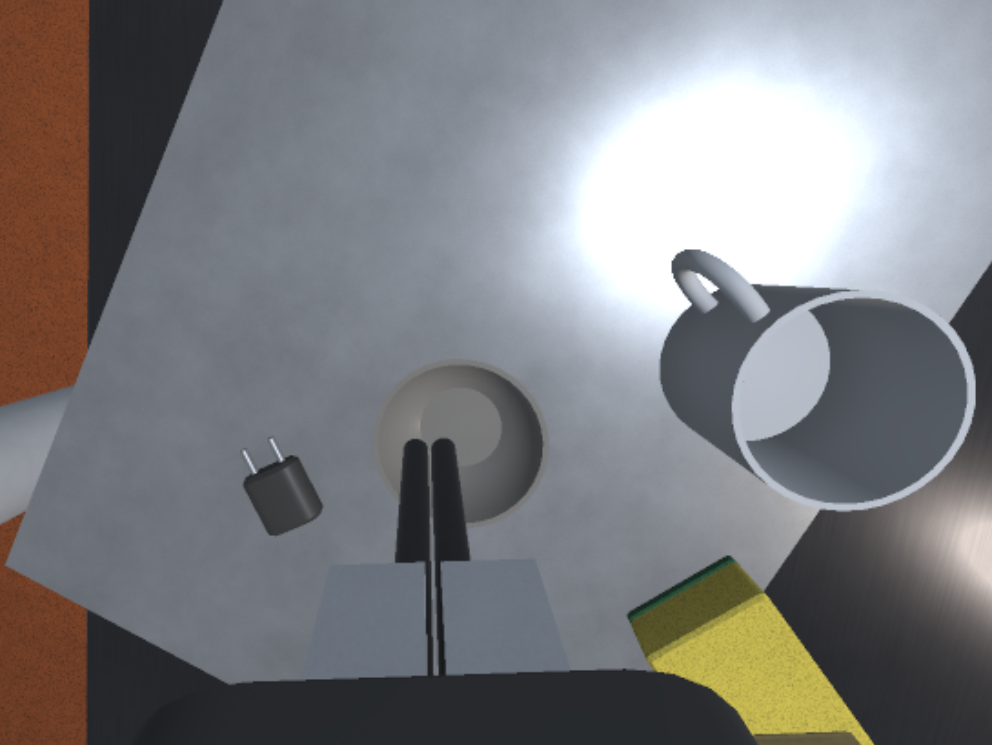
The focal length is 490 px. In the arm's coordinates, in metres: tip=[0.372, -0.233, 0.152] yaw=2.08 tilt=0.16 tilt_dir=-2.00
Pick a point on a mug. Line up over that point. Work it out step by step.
Mug: pixel (818, 385)
Spot straight below the gripper: (449, 375)
Offset right in the image ≈ 0.201 m
Offset up in the image ≈ -0.010 m
Image right, in the arm's axes = (cos(yaw), sin(yaw)) = (cos(2.08), sin(2.08)) = (-0.487, 0.873)
Image up, in the arm's axes = (-sin(yaw), cos(yaw)) = (-0.873, -0.487)
Move = offset right × image right + offset up × image up = 0.201 × (-0.487, 0.873) + (-0.010) × (-0.873, -0.487) = (-0.089, 0.180) m
Target = tip + move = (0.372, -0.233) + (-0.089, 0.180) = (0.283, -0.053) m
Length of the move = √((-0.089)² + 0.180²) = 0.201 m
Lined up to begin with (within 0.02 m)? 0.201 ≥ 0.02, so no
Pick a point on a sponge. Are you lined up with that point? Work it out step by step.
Sponge: pixel (741, 653)
Spot straight below the gripper: (449, 375)
Offset right in the image ≈ 0.151 m
Offset up in the image ≈ -0.145 m
Image right, in the arm's axes = (cos(yaw), sin(yaw)) = (cos(2.08), sin(2.08)) = (-0.487, 0.873)
Image up, in the arm's axes = (-sin(yaw), cos(yaw)) = (-0.873, -0.487)
Move = offset right × image right + offset up × image up = 0.151 × (-0.487, 0.873) + (-0.145) × (-0.873, -0.487) = (0.053, 0.202) m
Target = tip + move = (0.372, -0.233) + (0.053, 0.202) = (0.425, -0.031) m
Length of the move = √(0.053² + 0.202²) = 0.209 m
Lined up (within 0.02 m)? 0.209 ≥ 0.02, so no
